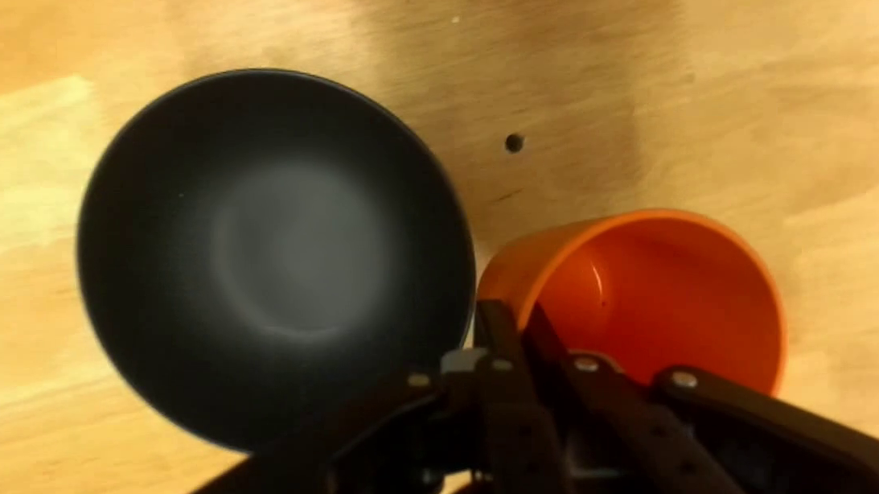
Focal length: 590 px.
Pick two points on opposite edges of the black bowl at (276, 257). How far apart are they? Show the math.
Physical size: about 17.3 cm
Edges: (94, 325), (439, 165)
Size in pixels = sqrt((439 - 94)^2 + (325 - 165)^2) = 380 px
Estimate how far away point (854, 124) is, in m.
0.288
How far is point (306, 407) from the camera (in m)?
0.295
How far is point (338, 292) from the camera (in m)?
0.321
